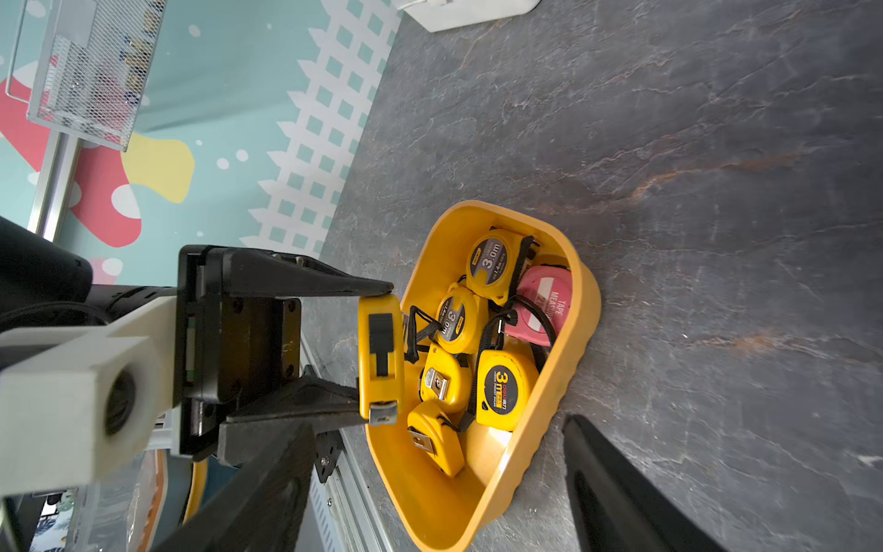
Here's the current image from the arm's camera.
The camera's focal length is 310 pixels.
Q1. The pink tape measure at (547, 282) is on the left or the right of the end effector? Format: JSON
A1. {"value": "right"}

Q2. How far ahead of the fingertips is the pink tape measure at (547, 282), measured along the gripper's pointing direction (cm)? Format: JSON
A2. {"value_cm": 15.2}

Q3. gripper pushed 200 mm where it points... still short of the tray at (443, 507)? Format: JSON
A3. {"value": false}

